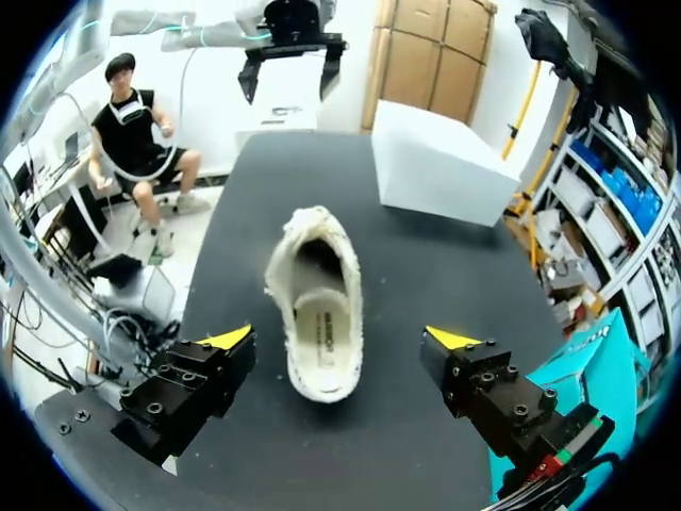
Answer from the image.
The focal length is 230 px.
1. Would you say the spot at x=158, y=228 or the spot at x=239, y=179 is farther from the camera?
spot at x=158, y=228
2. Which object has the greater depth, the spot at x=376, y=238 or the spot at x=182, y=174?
spot at x=182, y=174
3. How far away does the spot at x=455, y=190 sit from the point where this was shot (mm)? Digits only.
393
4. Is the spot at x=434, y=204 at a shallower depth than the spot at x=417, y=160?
No.
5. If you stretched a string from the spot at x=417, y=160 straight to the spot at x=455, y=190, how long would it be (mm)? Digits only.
107
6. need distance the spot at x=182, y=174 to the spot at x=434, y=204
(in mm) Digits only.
1487
